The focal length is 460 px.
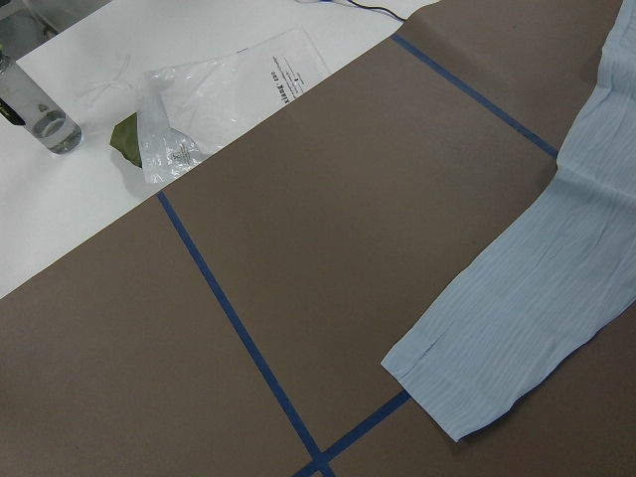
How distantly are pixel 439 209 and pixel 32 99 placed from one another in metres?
0.71

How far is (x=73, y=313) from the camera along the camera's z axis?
0.56 m

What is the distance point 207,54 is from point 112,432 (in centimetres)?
70.2

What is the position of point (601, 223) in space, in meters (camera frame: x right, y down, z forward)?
(0.292, -0.019, 0.475)

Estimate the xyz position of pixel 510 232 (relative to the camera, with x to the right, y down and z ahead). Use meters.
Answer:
(0.204, -0.010, 0.493)

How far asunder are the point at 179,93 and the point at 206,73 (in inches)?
2.75

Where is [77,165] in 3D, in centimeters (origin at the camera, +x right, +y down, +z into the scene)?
(-43.6, -13.7, 83.4)

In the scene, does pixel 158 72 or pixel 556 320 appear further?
pixel 158 72

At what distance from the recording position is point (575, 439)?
39.5cm

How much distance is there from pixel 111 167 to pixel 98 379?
0.43m

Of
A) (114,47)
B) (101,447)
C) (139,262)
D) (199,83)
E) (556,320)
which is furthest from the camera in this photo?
(114,47)

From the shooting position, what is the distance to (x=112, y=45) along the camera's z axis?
0.98m

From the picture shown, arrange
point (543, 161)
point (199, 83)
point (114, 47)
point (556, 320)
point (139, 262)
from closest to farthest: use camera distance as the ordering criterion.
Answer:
1. point (556, 320)
2. point (543, 161)
3. point (139, 262)
4. point (199, 83)
5. point (114, 47)

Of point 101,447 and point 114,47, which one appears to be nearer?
point 101,447

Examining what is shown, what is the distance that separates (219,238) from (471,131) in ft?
1.10

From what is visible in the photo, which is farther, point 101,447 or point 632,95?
point 632,95

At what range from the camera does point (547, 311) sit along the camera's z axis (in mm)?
447

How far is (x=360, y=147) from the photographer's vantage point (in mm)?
588

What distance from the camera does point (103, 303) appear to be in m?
0.56

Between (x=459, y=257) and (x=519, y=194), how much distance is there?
0.10m

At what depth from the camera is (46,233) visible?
774mm

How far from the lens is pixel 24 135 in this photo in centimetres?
90.5

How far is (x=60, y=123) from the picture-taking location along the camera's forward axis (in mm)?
832
